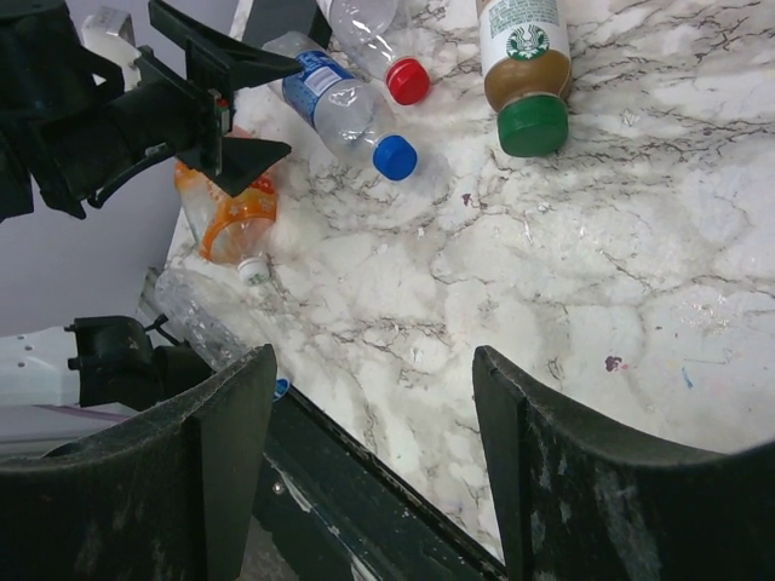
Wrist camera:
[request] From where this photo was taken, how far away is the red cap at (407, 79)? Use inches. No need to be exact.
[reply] 14in
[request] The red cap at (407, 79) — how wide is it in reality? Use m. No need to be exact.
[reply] 0.03m
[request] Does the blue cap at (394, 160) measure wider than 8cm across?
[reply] No
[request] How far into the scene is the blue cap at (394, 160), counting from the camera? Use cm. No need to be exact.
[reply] 35cm
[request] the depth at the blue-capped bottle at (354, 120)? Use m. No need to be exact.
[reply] 0.37m
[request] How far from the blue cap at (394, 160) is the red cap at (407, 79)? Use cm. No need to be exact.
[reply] 7cm
